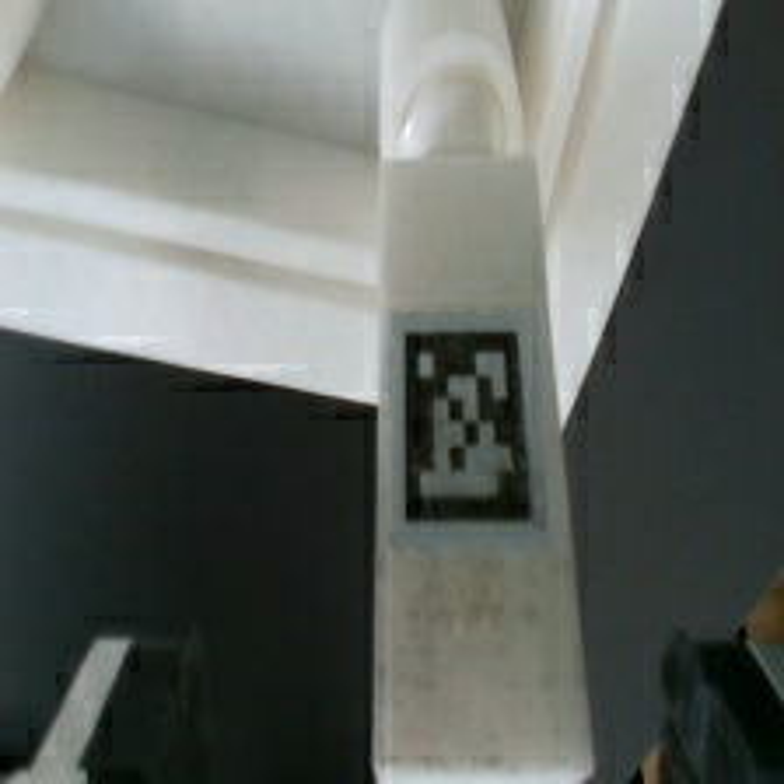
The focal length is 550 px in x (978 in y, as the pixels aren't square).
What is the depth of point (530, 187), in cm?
10.6
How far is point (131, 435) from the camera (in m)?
0.20
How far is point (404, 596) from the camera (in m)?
0.09
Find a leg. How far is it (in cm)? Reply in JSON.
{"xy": [467, 421], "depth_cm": 9.4}
